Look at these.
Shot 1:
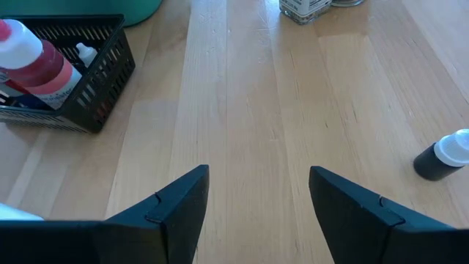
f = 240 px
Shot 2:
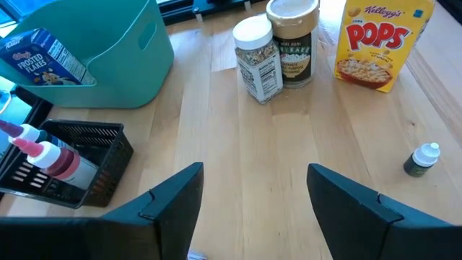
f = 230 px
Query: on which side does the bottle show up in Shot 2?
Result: left
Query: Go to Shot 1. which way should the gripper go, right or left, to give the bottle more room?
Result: left
